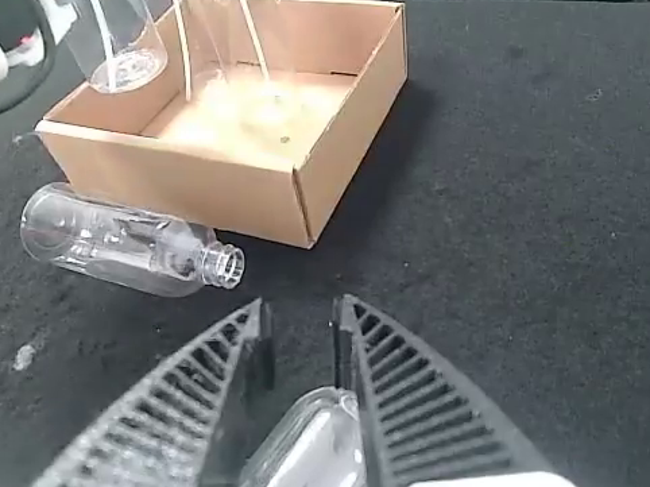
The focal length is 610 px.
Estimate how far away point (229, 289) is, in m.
0.27
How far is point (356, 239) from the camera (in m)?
0.28
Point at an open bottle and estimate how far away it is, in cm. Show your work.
Location: (124, 240)
Opposite edges: (22, 213), (241, 280)
Size in pixels = sqrt((241 - 22)^2 + (280 - 213)^2) = 229 px
True size ≈ 10.8 cm
Distance = focal length * true size / size in pixels = 610 * 10.8 / 229 = 28.8 cm
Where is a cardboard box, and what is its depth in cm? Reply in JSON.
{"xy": [298, 193], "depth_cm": 25.8}
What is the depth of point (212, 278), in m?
0.27
